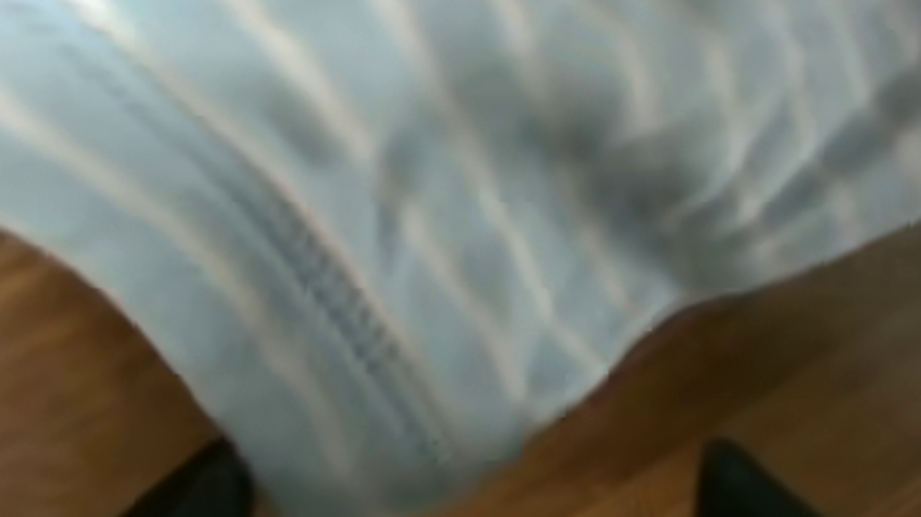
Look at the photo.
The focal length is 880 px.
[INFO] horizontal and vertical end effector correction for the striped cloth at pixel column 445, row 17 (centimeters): left: 0.3, then up: 4.6
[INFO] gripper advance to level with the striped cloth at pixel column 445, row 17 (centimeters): 1.9
